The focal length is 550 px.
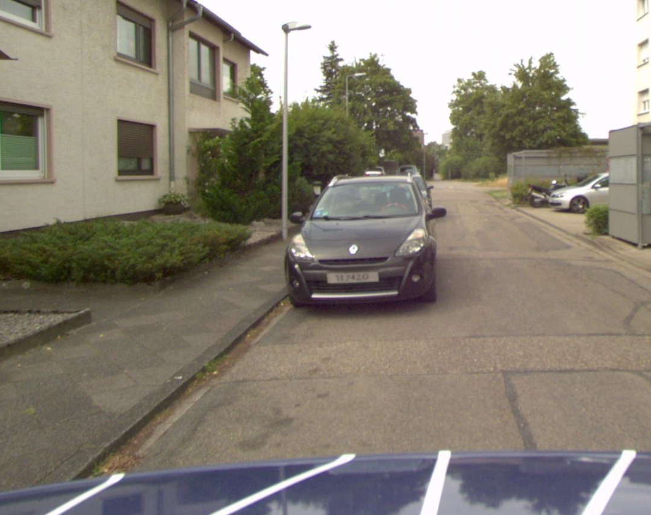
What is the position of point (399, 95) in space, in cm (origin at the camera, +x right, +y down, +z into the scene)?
(652, -1375, 4482)

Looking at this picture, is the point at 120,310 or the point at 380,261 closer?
the point at 380,261

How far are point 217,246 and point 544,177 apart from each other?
19.8 m

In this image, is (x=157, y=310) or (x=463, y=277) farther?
(x=463, y=277)

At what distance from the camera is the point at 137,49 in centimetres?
1450

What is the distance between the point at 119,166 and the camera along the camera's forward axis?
558 inches

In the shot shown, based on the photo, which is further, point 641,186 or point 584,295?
point 641,186

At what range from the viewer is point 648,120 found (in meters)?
26.5

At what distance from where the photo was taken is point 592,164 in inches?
918

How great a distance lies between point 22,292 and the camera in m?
7.45

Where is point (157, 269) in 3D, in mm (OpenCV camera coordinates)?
(-1893, 91, 7286)

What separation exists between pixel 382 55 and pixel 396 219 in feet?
135

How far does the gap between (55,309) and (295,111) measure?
19180mm

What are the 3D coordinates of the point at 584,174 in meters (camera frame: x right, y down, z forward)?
(10.84, -3.31, 20.70)

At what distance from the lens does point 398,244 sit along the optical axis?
19.5ft

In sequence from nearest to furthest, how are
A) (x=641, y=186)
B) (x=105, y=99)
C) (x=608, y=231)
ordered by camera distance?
1. (x=641, y=186)
2. (x=608, y=231)
3. (x=105, y=99)

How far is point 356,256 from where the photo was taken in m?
5.75

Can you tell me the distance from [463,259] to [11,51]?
343 inches

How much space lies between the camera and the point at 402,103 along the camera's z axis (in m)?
44.3

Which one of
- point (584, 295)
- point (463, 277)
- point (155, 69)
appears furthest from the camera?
point (155, 69)

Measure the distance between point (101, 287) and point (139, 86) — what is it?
8702 millimetres

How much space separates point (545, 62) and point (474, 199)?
926 cm

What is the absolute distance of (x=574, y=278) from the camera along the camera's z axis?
7772 millimetres
